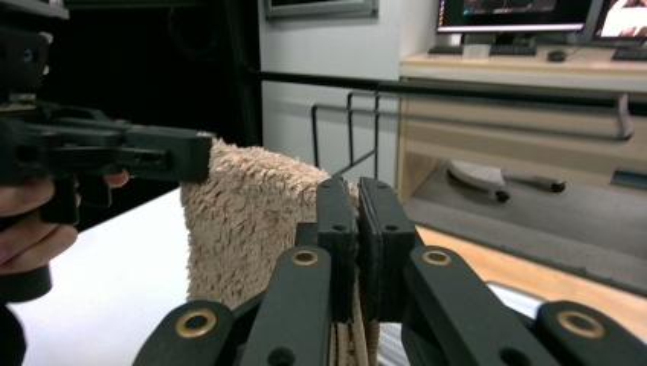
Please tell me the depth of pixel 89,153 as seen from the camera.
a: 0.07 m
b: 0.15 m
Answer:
b
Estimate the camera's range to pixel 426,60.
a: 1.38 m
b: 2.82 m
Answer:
a
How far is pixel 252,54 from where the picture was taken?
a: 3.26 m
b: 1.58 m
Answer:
b
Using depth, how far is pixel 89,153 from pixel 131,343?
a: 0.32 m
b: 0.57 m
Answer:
a
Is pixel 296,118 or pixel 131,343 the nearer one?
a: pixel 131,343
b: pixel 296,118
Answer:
a
